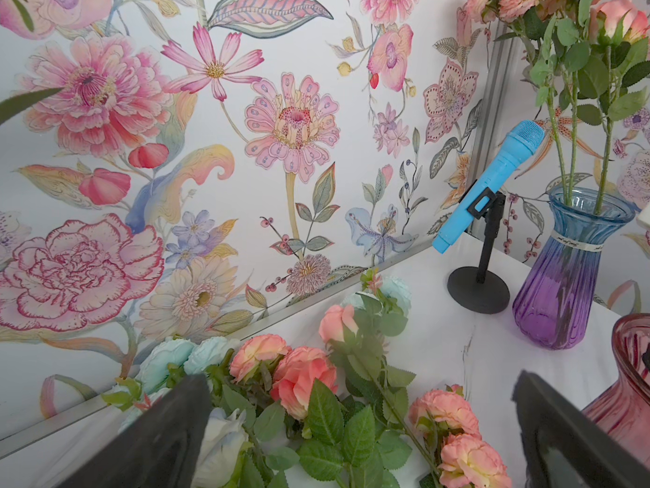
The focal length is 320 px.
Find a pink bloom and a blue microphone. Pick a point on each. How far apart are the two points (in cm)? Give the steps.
Pink bloom: pixel (74, 274), depth ~ 35.5 cm
Blue microphone: pixel (525, 137), depth ~ 46.8 cm
Gap across the image ~ 59.0 cm
Depth gap = 46.8 - 35.5 = 11.3 cm
Straight-line distance = sqrt(gap across the image**2 + depth gap**2) = sqrt(59.0**2 + 11.3**2) = 60.1 cm
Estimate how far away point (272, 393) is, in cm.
35.6
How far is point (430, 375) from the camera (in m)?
0.446
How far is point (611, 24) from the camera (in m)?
0.429
